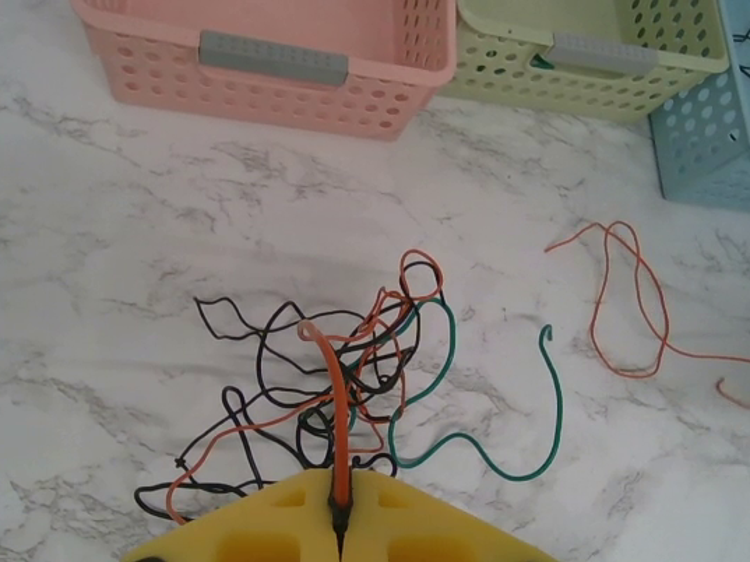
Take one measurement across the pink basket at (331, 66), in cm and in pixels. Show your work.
Actual span ≈ 20.2 cm
Edge pixels: (105, 69), (453, 69)
Span in pixels = 453 − 105 = 348 px
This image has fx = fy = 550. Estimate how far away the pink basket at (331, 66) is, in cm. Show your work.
Distance = focal length × actual span ÷ span in pixels = 550 × 20.2 ÷ 348 = 31.9 cm
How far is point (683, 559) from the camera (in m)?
0.365
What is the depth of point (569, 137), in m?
0.432
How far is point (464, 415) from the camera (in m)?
0.353
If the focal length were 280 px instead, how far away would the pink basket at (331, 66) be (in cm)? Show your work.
Distance = focal length × actual span ÷ span in pixels = 280 × 20.2 ÷ 348 = 16.3 cm
